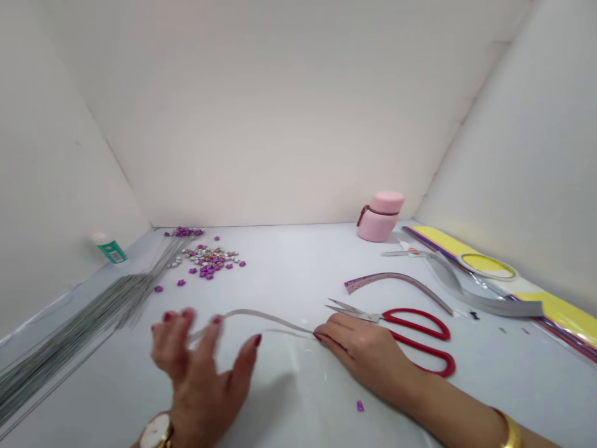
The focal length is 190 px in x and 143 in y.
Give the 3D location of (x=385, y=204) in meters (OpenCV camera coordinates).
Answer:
(0.197, -0.059, 0.485)

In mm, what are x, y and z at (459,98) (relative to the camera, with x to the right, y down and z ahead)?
(368, -390, 508)

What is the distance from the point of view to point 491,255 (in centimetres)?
52.9

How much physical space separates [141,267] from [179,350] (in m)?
0.328

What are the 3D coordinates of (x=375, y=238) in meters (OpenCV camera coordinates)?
(0.193, 0.049, 0.534)

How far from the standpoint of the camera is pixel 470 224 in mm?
554

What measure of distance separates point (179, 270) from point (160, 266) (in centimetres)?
4.6

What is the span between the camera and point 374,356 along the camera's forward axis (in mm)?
216

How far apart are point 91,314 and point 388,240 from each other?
641 mm

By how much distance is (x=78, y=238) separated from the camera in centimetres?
31.7

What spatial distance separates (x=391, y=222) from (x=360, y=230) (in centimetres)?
7.7

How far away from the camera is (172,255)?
404 mm

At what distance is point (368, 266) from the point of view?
44.3 cm

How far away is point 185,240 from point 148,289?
17.7cm

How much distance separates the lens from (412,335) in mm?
306

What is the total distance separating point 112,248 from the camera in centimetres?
33.5

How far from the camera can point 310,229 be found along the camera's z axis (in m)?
0.582

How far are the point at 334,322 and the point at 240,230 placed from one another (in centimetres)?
38.9
